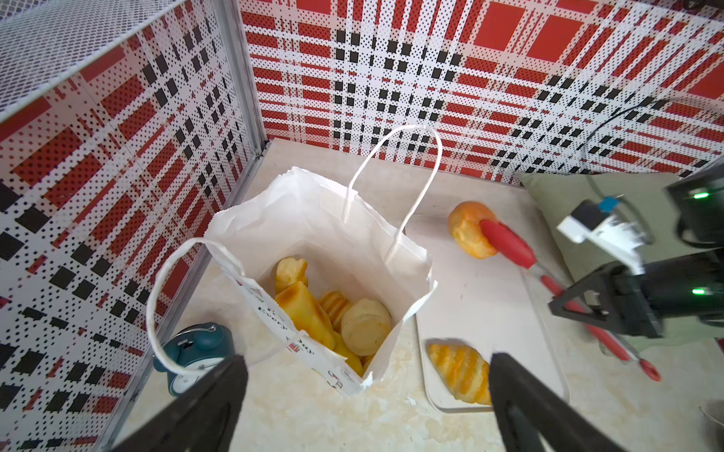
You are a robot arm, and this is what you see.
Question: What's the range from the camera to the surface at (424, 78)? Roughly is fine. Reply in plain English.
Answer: The camera depth at the surface at (424, 78) is 0.58 m.

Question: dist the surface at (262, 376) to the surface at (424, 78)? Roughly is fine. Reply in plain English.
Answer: distance from the surface at (262, 376) to the surface at (424, 78) is roughly 0.65 m

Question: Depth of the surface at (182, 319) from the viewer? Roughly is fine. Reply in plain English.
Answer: In camera coordinates, the surface at (182, 319) has a depth of 0.44 m.

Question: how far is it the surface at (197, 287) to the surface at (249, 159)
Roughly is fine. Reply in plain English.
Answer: From the surface at (197, 287) to the surface at (249, 159) it is 0.38 m.

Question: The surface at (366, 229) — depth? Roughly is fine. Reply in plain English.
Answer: In this image, the depth of the surface at (366, 229) is roughly 0.32 m.

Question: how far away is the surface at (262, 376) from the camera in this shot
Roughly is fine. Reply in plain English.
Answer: The surface at (262, 376) is at a depth of 0.41 m.

